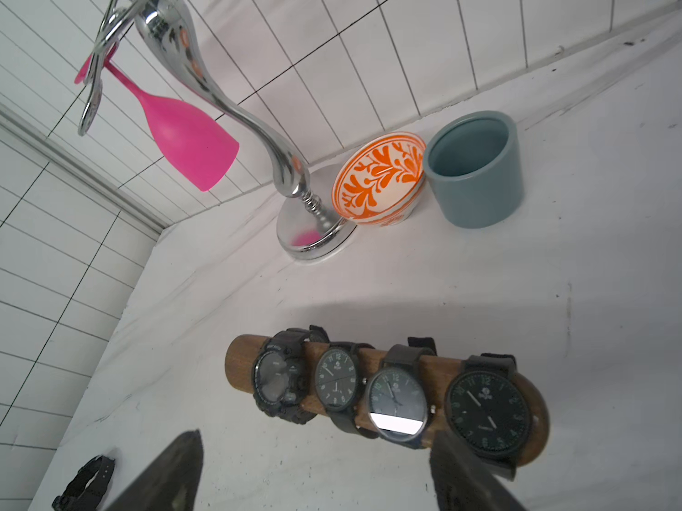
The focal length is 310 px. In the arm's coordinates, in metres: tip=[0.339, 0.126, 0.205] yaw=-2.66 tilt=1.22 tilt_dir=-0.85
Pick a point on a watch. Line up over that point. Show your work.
Watch: pixel (338, 375)
Spot straight below the gripper: (463, 501)
Gap right in the picture ≈ -0.046 m
Gap up in the picture ≈ 0.065 m
Picture right, in the arm's axes = (cos(yaw), sin(yaw)) = (cos(-2.66), sin(-2.66)) = (-0.886, -0.463)
Picture up, in the arm's axes = (-sin(yaw), cos(yaw)) = (0.463, -0.886)
Move = gap right · picture right + gap up · picture up = -0.046 · (-0.886, -0.463) + 0.065 · (0.463, -0.886) = (0.071, -0.036) m
Goal = tip + move = (0.339, 0.126) + (0.071, -0.036) = (0.410, 0.090) m
Distance to move = √(0.071² + (-0.036)²) = 0.080 m
Lined up before moving (within 0.02 m)? 0.080 ≥ 0.02, so no
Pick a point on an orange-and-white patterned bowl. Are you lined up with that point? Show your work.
Orange-and-white patterned bowl: pixel (380, 179)
Spot straight below the gripper: (463, 501)
Gap right in the picture ≈ -0.002 m
Gap up in the picture ≈ 0.311 m
Picture right, in the arm's axes = (cos(yaw), sin(yaw)) = (cos(-2.66), sin(-2.66)) = (-0.886, -0.463)
Picture up, in the arm's axes = (-sin(yaw), cos(yaw)) = (0.463, -0.886)
Move = gap right · picture right + gap up · picture up = -0.002 · (-0.886, -0.463) + 0.311 · (0.463, -0.886) = (0.146, -0.275) m
Goal = tip + move = (0.339, 0.126) + (0.146, -0.275) = (0.485, -0.149) m
Distance to move = √(0.146² + (-0.275)²) = 0.311 m
Lined up (within 0.02 m)? 0.311 ≥ 0.02, so no
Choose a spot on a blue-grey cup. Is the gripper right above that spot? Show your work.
Blue-grey cup: pixel (472, 153)
Spot straight below the gripper: (463, 501)
Gap right in the picture ≈ 0.094 m
Gap up in the picture ≈ 0.252 m
Picture right, in the arm's axes = (cos(yaw), sin(yaw)) = (cos(-2.66), sin(-2.66)) = (-0.886, -0.463)
Picture up, in the arm's axes = (-sin(yaw), cos(yaw)) = (0.463, -0.886)
Move = gap right · picture right + gap up · picture up = 0.094 · (-0.886, -0.463) + 0.252 · (0.463, -0.886) = (0.033, -0.267) m
Goal = tip + move = (0.339, 0.126) + (0.033, -0.267) = (0.372, -0.141) m
Distance to move = √(0.033² + (-0.267)²) = 0.269 m
Lined up (within 0.02 m)? 0.269 ≥ 0.02, so no
